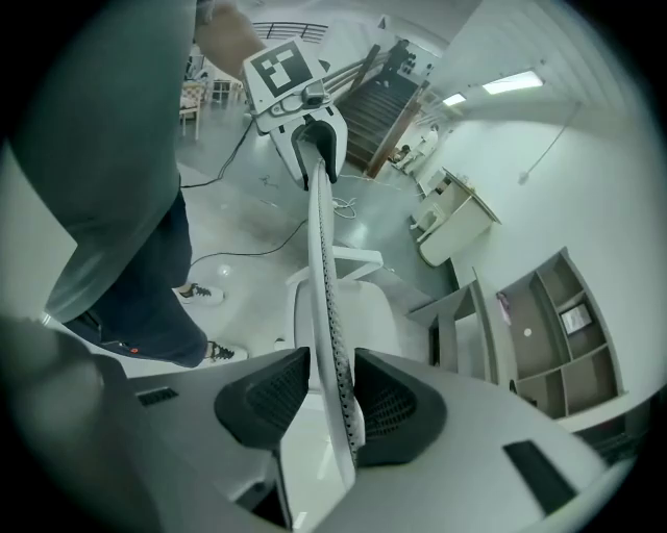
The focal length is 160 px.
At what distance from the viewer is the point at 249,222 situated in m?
1.177

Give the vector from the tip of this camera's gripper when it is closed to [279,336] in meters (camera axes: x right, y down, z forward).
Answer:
(-0.317, 0.351, 0.763)

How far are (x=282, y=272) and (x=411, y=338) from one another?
1.223 metres

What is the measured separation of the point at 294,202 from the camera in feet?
3.716

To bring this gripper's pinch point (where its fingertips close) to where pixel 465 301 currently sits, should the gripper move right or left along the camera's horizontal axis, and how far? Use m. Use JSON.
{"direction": "right", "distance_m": 0.981}

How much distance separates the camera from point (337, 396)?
0.083 metres

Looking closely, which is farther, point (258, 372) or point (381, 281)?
point (381, 281)

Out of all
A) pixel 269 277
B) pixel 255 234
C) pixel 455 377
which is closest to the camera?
pixel 455 377

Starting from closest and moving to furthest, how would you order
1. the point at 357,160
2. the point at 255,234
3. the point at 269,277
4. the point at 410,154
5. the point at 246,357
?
1. the point at 246,357
2. the point at 269,277
3. the point at 255,234
4. the point at 357,160
5. the point at 410,154

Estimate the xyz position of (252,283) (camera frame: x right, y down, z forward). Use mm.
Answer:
(-544, 96, 979)

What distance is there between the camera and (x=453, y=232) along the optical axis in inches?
47.50

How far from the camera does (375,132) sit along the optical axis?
225.1 centimetres

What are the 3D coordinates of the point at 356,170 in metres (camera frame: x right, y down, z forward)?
(0.355, -1.535, 2.169)

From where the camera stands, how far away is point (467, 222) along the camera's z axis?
108.4 cm

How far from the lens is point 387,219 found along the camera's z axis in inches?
62.60

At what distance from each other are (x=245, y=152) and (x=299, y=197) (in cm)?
91.8

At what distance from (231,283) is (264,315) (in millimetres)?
310

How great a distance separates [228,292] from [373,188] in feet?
6.698

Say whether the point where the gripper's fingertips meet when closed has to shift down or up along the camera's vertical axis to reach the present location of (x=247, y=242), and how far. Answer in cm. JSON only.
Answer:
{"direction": "up", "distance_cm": 26.5}

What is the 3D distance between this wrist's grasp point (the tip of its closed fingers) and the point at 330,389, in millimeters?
32

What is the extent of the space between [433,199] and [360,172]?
3.806 feet

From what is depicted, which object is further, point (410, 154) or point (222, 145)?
point (410, 154)

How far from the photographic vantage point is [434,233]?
1.403 metres

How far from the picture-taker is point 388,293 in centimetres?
128.9

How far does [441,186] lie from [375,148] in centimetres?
143.0

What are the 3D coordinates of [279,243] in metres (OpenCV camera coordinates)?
(-0.434, -0.212, 1.210)

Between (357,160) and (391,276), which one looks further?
(357,160)
